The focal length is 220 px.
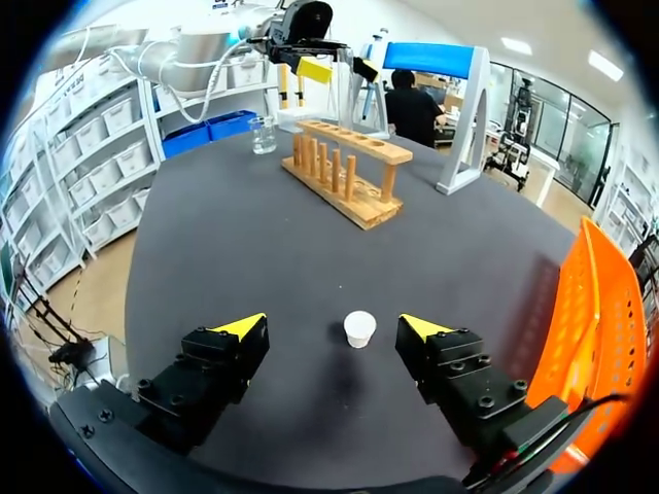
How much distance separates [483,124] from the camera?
290mm

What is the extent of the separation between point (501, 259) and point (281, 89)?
1952 millimetres

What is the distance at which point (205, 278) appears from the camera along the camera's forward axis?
0.20 m

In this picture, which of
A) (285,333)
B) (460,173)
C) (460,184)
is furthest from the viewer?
(460,173)

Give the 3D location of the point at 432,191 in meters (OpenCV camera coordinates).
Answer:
(0.164, -0.080, 0.326)

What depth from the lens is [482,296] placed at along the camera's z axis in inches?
6.89

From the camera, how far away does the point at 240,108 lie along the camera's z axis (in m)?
1.87

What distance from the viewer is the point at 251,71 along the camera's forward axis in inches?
51.20

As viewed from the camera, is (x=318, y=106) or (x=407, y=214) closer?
(x=407, y=214)

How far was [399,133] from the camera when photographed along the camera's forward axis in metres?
1.57

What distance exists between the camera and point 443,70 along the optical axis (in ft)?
0.82

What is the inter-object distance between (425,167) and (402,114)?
1.39 metres

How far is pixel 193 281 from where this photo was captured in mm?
194

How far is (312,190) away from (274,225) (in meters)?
0.10

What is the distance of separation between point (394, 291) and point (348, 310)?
4.6cm

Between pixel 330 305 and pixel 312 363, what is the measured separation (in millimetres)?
54

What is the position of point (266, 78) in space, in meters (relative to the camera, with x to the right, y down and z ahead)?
(-0.700, -1.677, 1.716)

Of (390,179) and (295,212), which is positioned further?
(295,212)

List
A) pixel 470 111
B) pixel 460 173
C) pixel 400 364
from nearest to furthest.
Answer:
pixel 400 364 → pixel 470 111 → pixel 460 173

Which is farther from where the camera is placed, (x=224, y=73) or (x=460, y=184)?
(x=224, y=73)

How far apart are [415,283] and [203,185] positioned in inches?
15.73

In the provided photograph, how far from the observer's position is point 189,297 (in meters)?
0.18

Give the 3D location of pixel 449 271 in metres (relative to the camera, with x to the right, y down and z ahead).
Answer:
(0.121, 0.032, 0.203)
